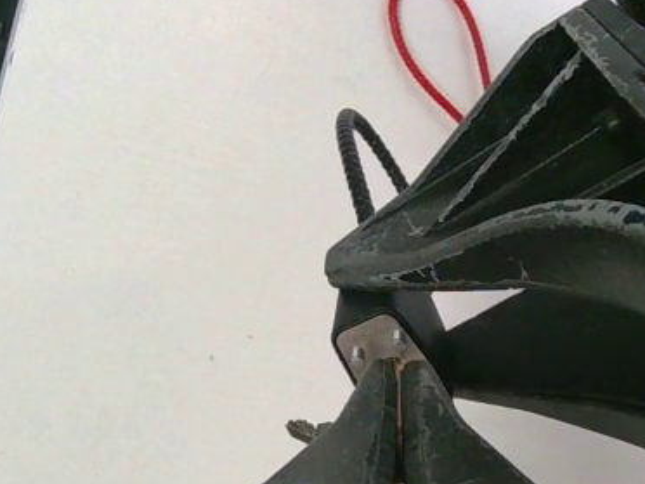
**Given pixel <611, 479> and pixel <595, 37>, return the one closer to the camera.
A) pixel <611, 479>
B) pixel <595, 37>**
B)

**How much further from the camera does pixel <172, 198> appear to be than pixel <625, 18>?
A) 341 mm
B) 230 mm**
B)

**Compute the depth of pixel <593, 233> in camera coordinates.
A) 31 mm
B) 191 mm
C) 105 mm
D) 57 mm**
C)

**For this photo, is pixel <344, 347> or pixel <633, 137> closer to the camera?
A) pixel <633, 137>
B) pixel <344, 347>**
A)

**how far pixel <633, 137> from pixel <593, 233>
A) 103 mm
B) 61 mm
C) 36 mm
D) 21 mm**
C)

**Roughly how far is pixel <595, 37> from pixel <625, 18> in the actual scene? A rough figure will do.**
7 mm.

